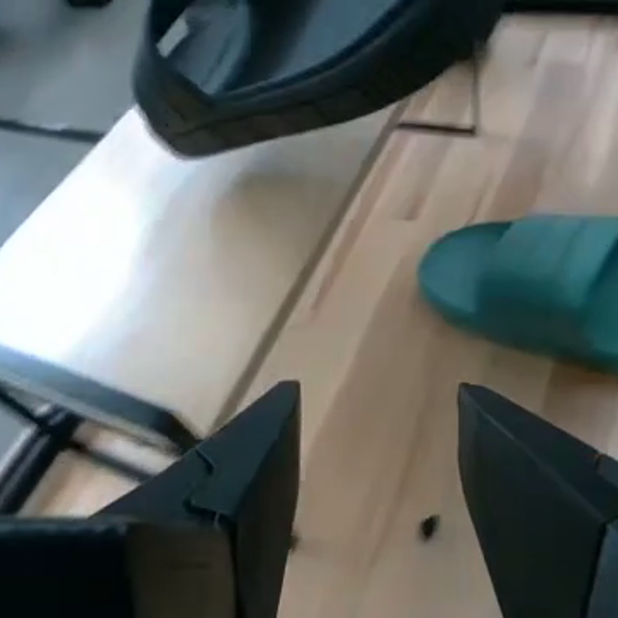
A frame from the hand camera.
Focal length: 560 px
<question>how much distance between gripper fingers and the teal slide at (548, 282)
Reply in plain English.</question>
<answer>Around 28.5 centimeters to the teal slide at (548, 282).</answer>
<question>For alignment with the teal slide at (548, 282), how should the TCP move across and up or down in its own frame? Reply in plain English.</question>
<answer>Move 12.7 centimeters right and 4.9 centimeters down.</answer>
